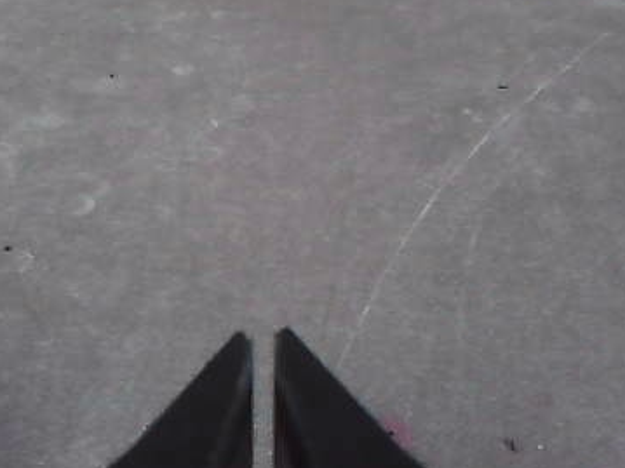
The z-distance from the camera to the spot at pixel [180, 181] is 14 inches.
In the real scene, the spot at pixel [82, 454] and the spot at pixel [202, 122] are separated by 8 inches, point to point.
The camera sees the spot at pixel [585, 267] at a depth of 13 inches.
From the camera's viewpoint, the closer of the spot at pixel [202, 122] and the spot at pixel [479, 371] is the spot at pixel [479, 371].
